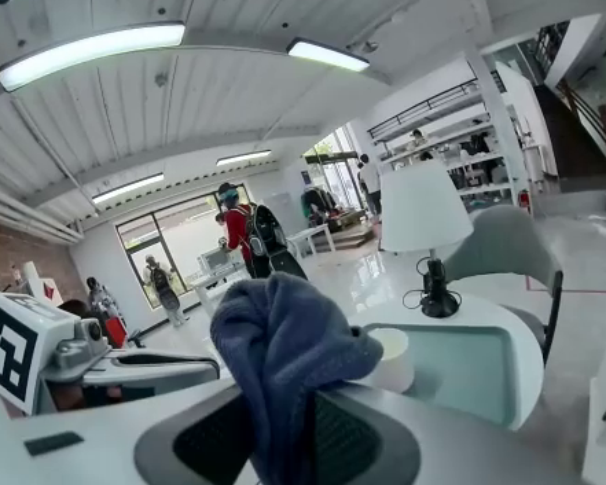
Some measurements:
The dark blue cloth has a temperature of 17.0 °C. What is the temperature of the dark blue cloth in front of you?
The dark blue cloth is at 17.0 °C.
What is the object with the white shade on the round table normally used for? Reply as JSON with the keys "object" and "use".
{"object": "table lamp", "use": "giving light"}
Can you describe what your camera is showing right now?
A bright white indoor workspace with people in the background, a dark blue cloth in front of the camera, and a white table holding a lamp and a grey-green tray.
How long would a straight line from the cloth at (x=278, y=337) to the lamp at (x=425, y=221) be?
Roughly 41 centimeters in a straight line.
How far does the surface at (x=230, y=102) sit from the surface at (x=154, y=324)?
Straight line: 420 centimeters.
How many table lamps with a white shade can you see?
There is one table lamp with a white shade.
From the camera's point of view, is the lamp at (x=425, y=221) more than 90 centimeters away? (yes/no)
No.
